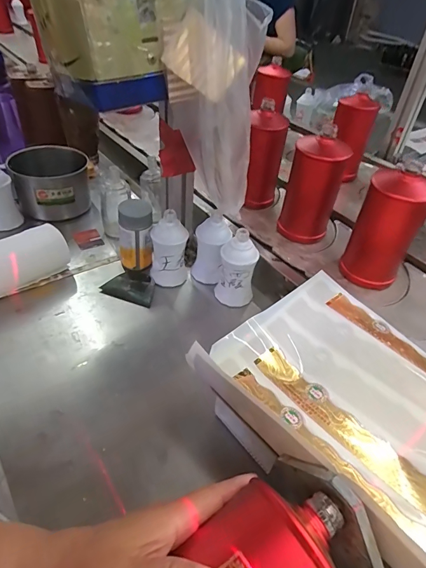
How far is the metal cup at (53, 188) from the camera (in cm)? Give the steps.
Endpoints: (5, 167), (87, 167)
Real span: about 15.8 cm
Span in the image = 87 - 5 = 82 px
Focal length: about 360 px
Distance from the camera = focal length * real span / span in the image = 360 * 15.8 / 82 = 69.4 cm
